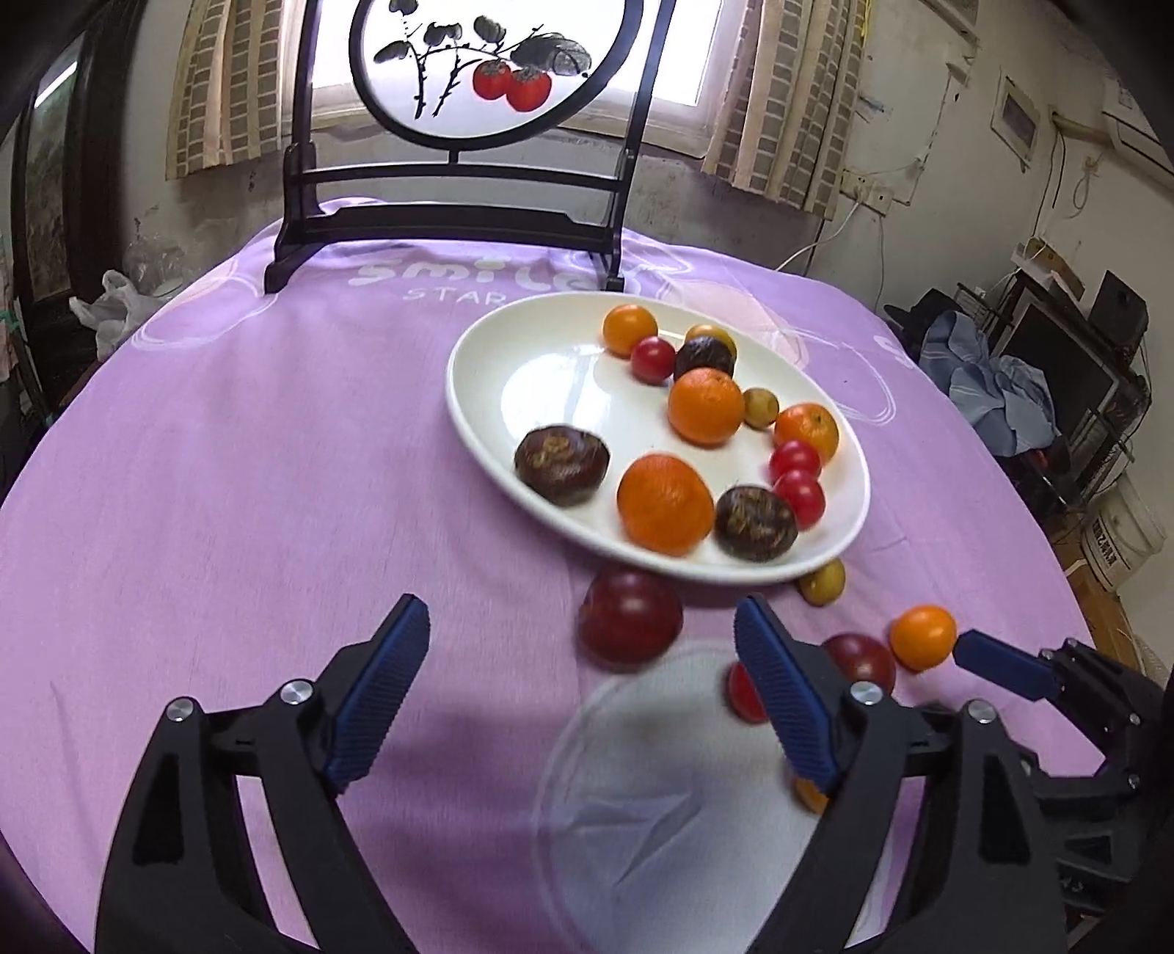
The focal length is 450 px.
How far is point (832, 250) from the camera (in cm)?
96.8
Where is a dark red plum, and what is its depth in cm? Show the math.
Location: (629, 617)
Opposite edges: (580, 605), (677, 637)
Apparent span = √((677 − 580)² + (637 − 605)²) = 102 px
Real span ≈ 3.7 cm
Distance = focal length × real span / apparent span = 450 × 3.7 / 102 = 16.3 cm
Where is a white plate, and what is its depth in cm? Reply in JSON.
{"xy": [558, 382], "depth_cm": 27.7}
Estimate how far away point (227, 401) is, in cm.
21.8
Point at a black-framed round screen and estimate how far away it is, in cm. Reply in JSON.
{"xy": [470, 111], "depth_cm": 30.5}
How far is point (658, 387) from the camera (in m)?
0.30
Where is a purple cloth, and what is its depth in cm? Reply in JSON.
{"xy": [257, 478], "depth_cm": 19.0}
